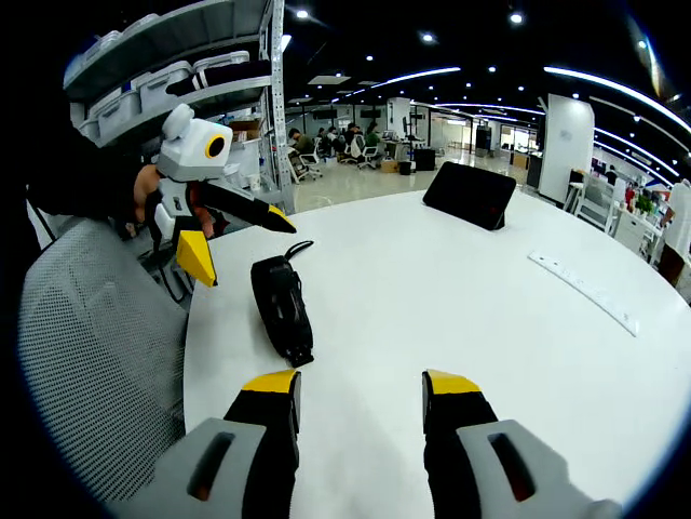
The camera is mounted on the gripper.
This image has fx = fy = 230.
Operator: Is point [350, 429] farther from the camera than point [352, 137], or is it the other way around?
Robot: Point [352, 137]
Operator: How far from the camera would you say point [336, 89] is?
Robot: Approx. 179.5 in
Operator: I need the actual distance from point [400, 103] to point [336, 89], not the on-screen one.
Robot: Approx. 65.3 in
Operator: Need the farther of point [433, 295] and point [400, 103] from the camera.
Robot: Point [400, 103]
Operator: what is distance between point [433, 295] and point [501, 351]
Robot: Approx. 4.7 in
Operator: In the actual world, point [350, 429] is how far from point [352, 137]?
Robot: Approx. 215.6 in
